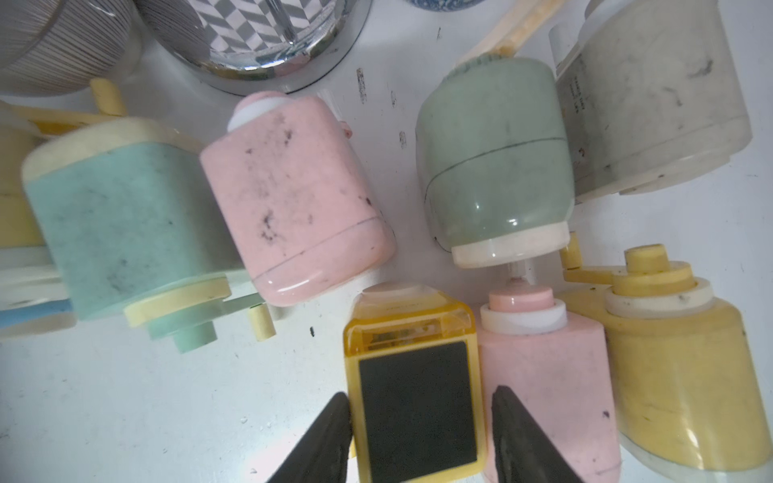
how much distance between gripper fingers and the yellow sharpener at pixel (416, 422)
0.8 cm

